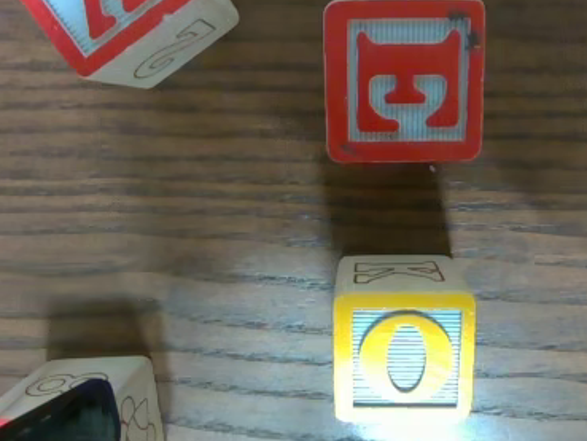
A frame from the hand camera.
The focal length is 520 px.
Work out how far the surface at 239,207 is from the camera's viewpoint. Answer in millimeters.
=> 135 millimeters
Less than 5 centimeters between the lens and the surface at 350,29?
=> no
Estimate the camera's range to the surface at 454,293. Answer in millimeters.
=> 102 millimeters
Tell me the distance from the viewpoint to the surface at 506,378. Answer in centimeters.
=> 13.4 centimeters
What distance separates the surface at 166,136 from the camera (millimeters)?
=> 135 millimeters
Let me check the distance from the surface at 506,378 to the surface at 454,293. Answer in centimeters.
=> 5.0 centimeters
